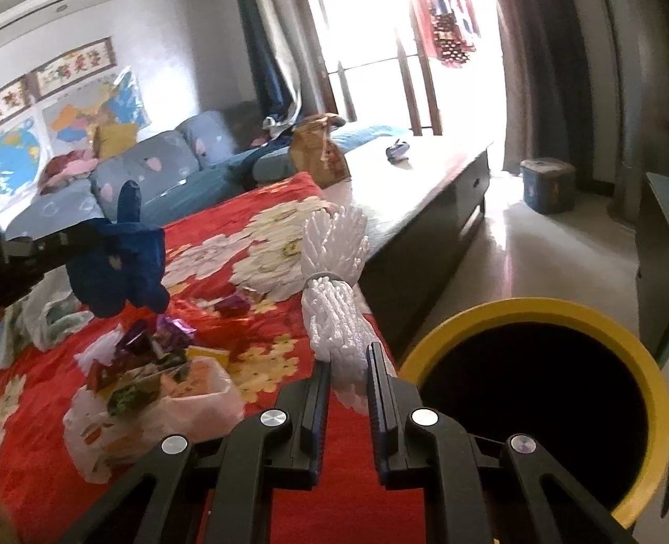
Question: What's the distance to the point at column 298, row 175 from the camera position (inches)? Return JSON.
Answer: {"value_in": 29.1}

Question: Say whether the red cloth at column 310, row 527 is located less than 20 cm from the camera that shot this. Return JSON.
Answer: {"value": true}

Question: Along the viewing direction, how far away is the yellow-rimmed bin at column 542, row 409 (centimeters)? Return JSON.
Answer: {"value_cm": 30.7}

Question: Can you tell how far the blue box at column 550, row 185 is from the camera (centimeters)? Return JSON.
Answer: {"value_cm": 133.4}

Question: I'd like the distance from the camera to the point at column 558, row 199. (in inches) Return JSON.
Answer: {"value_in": 53.5}

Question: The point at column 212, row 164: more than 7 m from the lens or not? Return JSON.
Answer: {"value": false}

